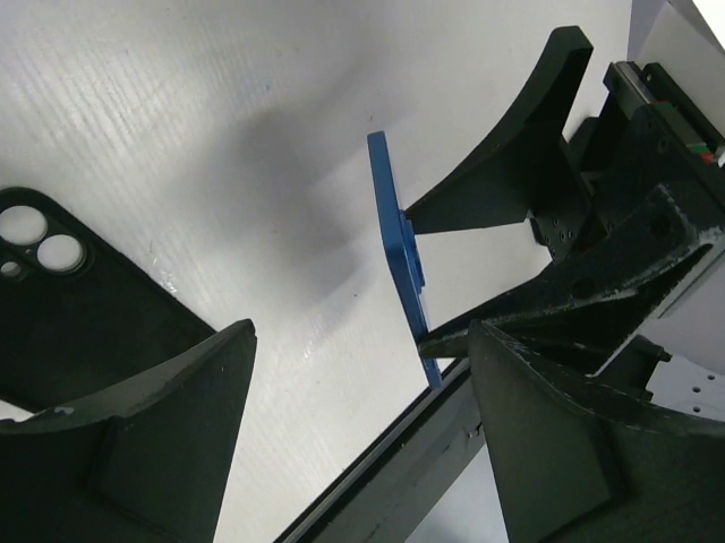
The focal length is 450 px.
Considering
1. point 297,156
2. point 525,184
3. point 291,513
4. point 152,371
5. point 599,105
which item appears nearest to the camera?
point 152,371

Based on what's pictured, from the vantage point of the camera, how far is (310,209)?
277mm

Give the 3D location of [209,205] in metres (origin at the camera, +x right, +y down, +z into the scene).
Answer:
(-0.082, -0.038, 0.231)

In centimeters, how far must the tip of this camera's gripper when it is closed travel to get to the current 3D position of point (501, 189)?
12.5

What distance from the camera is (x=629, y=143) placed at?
15.9 centimetres

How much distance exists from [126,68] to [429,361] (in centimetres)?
18.8

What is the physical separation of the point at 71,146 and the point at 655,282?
0.741 feet

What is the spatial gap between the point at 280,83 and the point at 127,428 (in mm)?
212

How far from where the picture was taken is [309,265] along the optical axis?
288 mm

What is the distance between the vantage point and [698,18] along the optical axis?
135 millimetres

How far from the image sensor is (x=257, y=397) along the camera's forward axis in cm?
29.0

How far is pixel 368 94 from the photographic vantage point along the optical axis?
0.282 m

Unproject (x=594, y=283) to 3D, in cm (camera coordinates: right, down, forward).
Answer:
(7.7, 0.2, 14.9)

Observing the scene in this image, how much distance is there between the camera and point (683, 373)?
42.1cm

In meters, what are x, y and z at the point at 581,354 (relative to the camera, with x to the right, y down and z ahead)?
(0.088, 0.031, 0.181)

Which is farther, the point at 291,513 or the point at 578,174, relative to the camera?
the point at 291,513

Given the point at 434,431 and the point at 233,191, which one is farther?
the point at 434,431

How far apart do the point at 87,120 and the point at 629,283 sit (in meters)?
0.216

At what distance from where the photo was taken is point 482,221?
0.814 feet

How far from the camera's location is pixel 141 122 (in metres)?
0.199

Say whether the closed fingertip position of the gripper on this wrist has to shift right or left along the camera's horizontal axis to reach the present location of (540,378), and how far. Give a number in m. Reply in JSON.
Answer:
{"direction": "right", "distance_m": 0.039}

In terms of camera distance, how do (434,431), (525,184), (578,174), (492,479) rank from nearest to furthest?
(578,174)
(525,184)
(434,431)
(492,479)

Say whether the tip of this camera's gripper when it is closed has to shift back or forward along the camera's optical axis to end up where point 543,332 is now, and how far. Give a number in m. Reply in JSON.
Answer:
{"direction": "forward", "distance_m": 0.029}

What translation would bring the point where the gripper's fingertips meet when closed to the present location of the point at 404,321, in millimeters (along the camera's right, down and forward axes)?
(35, 19, 226)

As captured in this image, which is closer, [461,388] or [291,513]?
[291,513]

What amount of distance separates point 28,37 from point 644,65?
231 mm

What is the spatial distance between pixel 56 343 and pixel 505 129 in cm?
22.8
